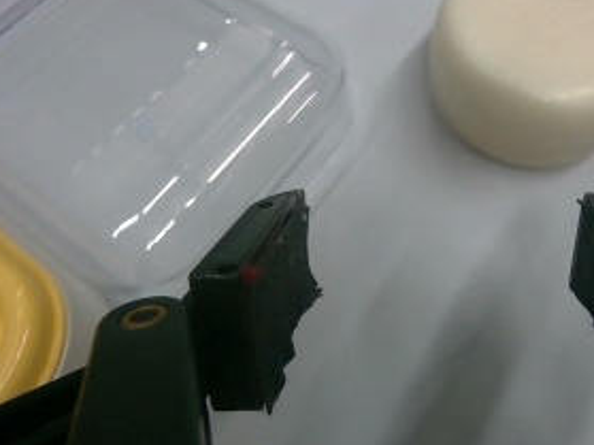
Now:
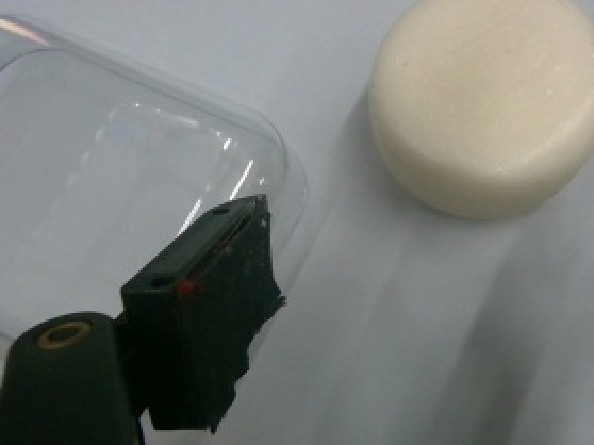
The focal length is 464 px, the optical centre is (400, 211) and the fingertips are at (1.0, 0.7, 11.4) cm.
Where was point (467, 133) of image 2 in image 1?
[529, 59]
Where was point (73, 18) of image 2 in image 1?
out of view
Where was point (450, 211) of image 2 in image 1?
[490, 151]
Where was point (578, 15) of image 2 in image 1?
out of view
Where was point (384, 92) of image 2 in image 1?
[454, 13]
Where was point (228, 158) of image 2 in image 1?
[286, 70]
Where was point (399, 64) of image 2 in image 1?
out of view
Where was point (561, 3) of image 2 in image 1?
out of view
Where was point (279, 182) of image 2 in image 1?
[331, 99]
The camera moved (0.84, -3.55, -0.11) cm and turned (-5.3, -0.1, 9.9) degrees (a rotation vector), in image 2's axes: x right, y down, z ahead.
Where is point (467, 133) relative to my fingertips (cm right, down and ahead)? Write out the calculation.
Match in image 1: (529, 59)
Lens distortion: small
With the camera's turn undone = (529, 59) rotated by (5.3, 0.1, -9.9) degrees = (502, -11)
Parallax in y = -11 - 133 = -144 px
Pixels from centre = -11 - 211 = -222 px
Depth = (focal length * move down - pixels from centre * move ahead) / parallax = (464 * (-3.55) - (-222) * (-0.11)) / (-144) = (-1647.2 - 24.42) / (-144) = -1671.62 / (-144) = 11.6 cm
Right of the camera = (x - centre x) * depth / focal length = (467 - 400) * 11.6 / 464 = 1.7 cm
Down from the camera = (y - centre y) * depth / focal length = (133 - 211) * 11.6 / 464 = -1.9 cm
From the fingertips = (right, down, depth) - fingertips = (1.7, -1.9, 11.6) - (1.0, 0.7, 11.4) = (0.7, -2.6, 0.2) cm
Between the fingers? no
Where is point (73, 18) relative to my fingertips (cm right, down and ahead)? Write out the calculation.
Match in image 1: out of view, so can't triangulate
Depth by eye: about 17.9 cm
Right of the camera: about -12.8 cm
Down from the camera: about -7.6 cm
From the fingertips = (right, down, depth) - fingertips = (-12.8, -7.6, 17.9) - (1.0, 0.7, 11.4) = (-13.8, -8.3, 6.5) cm
Between the fingers? no
